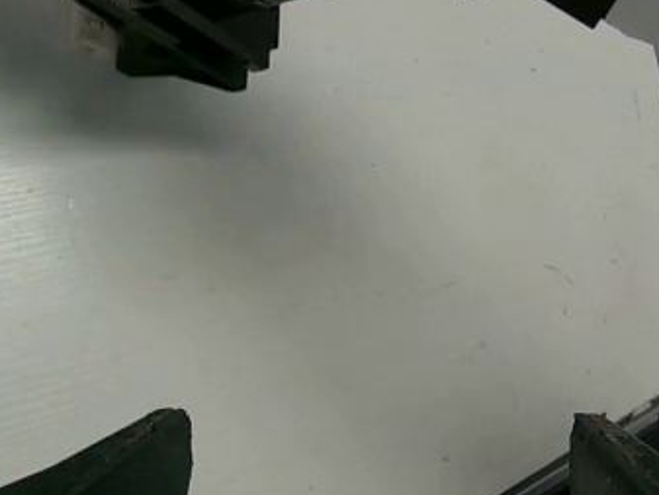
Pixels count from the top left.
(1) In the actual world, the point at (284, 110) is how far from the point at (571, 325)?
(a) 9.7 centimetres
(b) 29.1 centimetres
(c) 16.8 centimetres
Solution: (b)
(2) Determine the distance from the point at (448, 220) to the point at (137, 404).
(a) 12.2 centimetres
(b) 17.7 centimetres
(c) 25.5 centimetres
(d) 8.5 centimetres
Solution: (c)
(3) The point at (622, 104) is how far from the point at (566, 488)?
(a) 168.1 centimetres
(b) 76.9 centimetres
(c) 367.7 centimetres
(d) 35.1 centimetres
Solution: (d)
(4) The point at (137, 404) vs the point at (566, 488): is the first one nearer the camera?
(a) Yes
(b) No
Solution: (a)
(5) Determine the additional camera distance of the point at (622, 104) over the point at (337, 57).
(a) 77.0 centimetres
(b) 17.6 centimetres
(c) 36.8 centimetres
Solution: (b)
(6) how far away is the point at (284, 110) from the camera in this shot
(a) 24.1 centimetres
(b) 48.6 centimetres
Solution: (b)
